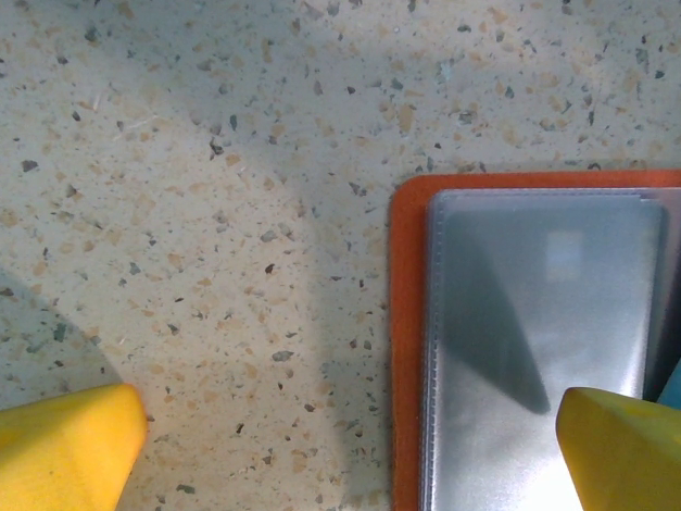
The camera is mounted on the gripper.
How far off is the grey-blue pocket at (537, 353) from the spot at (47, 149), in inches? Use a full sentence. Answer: The grey-blue pocket at (537, 353) lies at a distance from the spot at (47, 149) of about 4.6 inches.
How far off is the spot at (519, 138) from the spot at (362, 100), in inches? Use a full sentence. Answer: The spot at (519, 138) lies at a distance from the spot at (362, 100) of about 1.5 inches.
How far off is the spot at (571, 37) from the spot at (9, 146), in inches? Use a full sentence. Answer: The spot at (571, 37) lies at a distance from the spot at (9, 146) of about 4.8 inches.
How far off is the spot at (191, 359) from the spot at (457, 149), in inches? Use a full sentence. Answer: The spot at (191, 359) lies at a distance from the spot at (457, 149) of about 3.0 inches.
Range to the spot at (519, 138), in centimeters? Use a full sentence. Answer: Measured from the camera, the spot at (519, 138) is 9.6 centimeters away.
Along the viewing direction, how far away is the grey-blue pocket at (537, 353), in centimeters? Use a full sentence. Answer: From the viewpoint of this photo, the grey-blue pocket at (537, 353) is 10.2 centimeters away.
